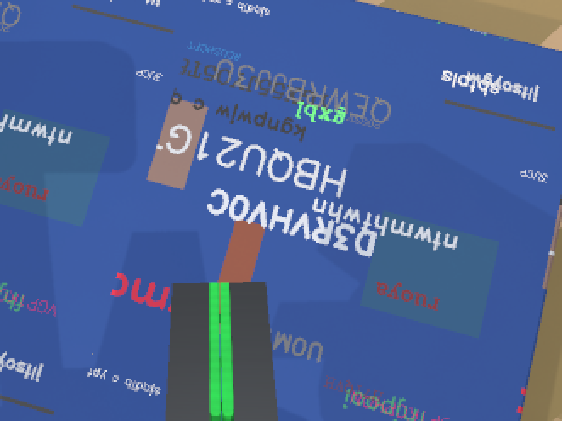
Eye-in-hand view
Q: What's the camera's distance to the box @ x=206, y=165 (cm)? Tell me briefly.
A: Approximately 22.5 centimeters.
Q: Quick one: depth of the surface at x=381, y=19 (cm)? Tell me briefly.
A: About 23.5 centimeters from the camera.
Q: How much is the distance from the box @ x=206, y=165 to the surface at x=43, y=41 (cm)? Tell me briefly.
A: Approximately 6.0 centimeters.
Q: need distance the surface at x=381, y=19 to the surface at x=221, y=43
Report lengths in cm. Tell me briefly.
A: Approximately 4.6 centimeters.
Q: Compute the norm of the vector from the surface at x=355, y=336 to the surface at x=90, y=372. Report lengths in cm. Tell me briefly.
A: Estimated: 7.1 centimeters.
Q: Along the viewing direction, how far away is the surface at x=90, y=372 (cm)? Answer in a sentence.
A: The surface at x=90, y=372 sits about 21.5 centimeters away.
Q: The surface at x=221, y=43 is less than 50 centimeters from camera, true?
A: Yep
